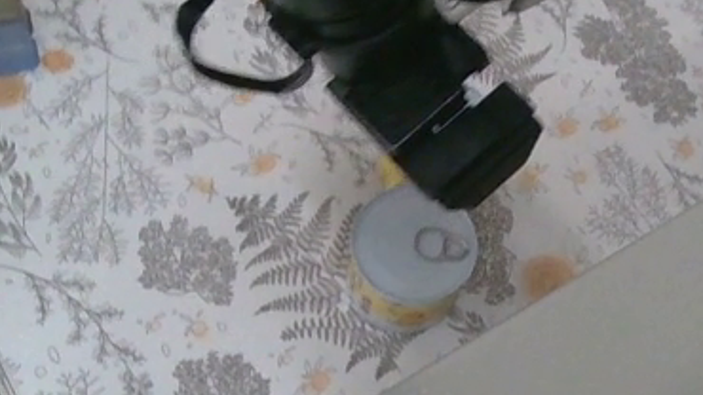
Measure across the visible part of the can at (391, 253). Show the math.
Actual span: about 7.0 cm
Endpoints: (353, 234), (461, 290)
Apparent span = sqrt((461 - 353)^2 + (290 - 234)^2) = 122 px
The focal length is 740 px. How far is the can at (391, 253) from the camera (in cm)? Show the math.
Depth = focal length * actual span / apparent span = 740 * 7.0 / 122 = 42.5 cm
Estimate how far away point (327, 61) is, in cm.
30.2
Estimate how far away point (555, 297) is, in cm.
12.3
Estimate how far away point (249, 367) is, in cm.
45.0
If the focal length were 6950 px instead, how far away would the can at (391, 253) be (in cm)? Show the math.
Depth = focal length * actual span / apparent span = 6950 * 7.0 / 122 = 398.8 cm
